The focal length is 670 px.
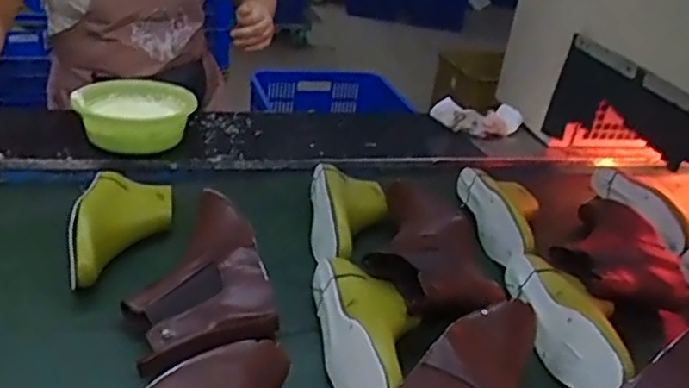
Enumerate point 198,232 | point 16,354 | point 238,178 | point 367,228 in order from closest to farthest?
point 16,354 < point 198,232 < point 367,228 < point 238,178

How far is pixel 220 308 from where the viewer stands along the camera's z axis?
2.434 ft

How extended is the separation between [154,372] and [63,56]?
786 mm

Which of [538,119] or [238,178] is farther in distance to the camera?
[538,119]

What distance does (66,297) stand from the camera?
0.816 metres

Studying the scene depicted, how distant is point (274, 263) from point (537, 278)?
345mm

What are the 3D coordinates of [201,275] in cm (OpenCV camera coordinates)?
(-16.4, 9.3, 76.5)

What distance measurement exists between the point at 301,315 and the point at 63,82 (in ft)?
2.481

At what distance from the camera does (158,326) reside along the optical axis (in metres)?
0.718

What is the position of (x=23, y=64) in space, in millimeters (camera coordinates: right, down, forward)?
(-1044, -422, 2166)

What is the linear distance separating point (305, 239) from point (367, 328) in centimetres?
28.9

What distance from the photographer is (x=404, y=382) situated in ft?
2.121

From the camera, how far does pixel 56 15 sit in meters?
1.208

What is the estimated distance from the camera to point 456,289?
82.5 centimetres

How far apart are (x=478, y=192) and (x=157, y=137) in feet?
1.748

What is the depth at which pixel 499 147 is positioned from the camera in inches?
51.55

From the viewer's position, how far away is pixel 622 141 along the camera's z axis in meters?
1.327

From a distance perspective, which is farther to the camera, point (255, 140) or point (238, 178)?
point (255, 140)

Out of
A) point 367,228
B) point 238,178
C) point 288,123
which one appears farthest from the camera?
point 288,123

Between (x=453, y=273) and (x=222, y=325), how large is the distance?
30.2 centimetres

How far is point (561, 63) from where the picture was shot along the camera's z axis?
4.200 ft

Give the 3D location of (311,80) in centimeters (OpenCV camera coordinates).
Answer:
(-10.3, -35.1, 206.4)

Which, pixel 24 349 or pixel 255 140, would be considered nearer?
pixel 24 349
